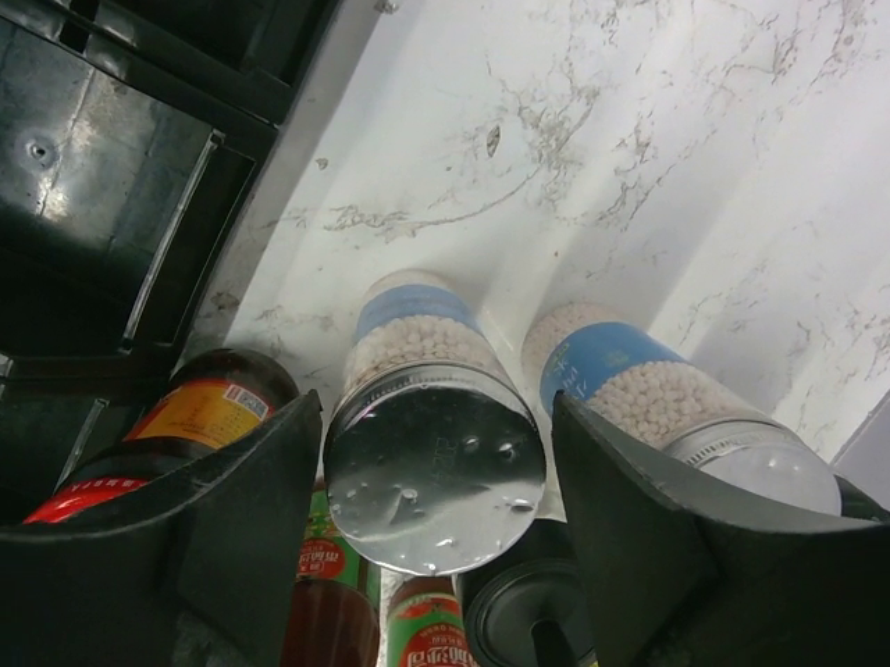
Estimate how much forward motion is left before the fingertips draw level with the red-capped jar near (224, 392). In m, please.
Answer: 0.048 m.
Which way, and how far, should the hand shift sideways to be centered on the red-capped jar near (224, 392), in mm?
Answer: Left: 89 mm.
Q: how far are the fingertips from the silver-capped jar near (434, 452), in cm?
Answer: 1.8 cm.
